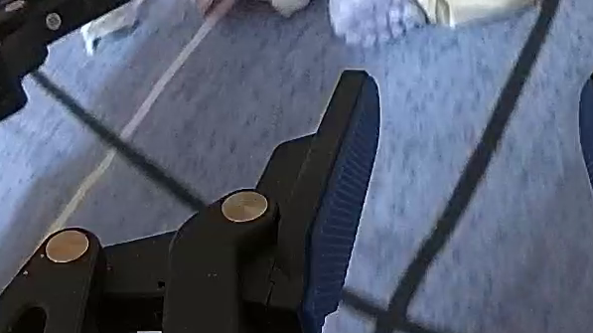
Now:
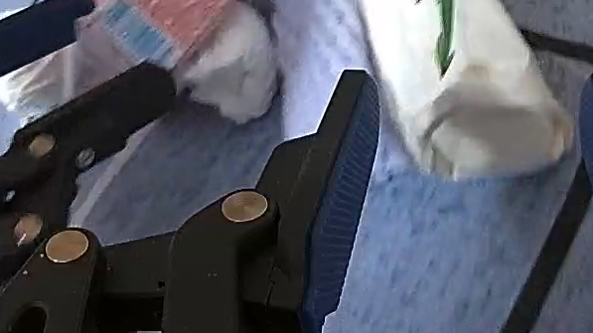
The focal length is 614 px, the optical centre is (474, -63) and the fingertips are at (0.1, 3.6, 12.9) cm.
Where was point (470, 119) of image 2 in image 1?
out of view
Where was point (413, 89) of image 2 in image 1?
out of view
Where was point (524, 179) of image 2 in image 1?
[501, 19]
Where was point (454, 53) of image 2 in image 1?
out of view
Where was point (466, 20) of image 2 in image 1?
out of view
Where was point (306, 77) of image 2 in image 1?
out of view
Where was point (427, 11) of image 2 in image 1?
out of view
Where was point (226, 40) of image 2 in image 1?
out of view
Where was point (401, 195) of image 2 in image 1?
[412, 43]
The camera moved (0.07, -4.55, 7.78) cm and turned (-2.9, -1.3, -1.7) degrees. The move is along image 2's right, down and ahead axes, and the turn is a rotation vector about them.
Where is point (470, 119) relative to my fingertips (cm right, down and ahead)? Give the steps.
Match in image 1: out of view, so can't triangulate
Depth by eye ≈ 14.5 cm
Right of the camera = (x − centre x) × depth / focal length = (470 − 474) × 14.5 / 614 = -0.1 cm
Down from the camera = (y − centre y) × depth / focal length = (119 − (-63)) × 14.5 / 614 = 4.3 cm
From the fingertips = (right, down, depth) − fingertips = (-0.1, 4.3, 14.5) − (0.1, 3.6, 12.9) = (-0.2, 0.7, 1.6) cm
Between the fingers? maybe
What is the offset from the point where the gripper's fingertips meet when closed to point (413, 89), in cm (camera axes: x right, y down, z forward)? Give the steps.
Match in image 1: out of view, so can't triangulate
Depth by eye ≈ 15.5 cm
Right of the camera ≈ -1.6 cm
Down from the camera ≈ 4.0 cm
From the fingertips = (right, down, depth) − fingertips = (-1.6, 4.0, 15.5) − (0.1, 3.6, 12.9) = (-1.7, 0.4, 2.6) cm
Between the fingers? no
